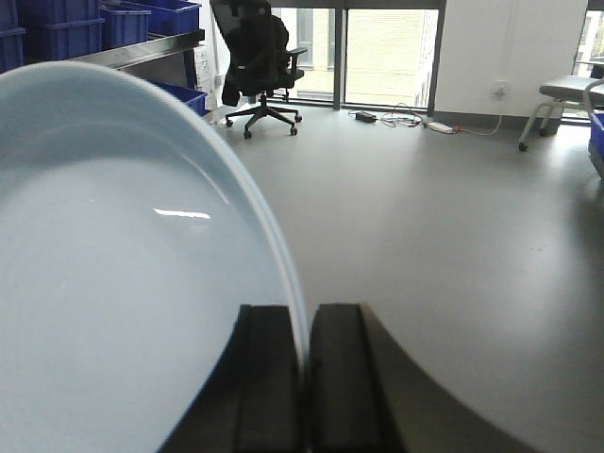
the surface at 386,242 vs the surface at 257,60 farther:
the surface at 257,60
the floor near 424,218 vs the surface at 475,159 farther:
the surface at 475,159
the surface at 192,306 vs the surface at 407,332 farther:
the surface at 407,332
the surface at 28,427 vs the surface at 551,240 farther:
the surface at 551,240
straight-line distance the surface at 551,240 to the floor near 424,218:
0.57 m
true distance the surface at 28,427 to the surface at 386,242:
2.06 m
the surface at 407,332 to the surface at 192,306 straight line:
1.56 m
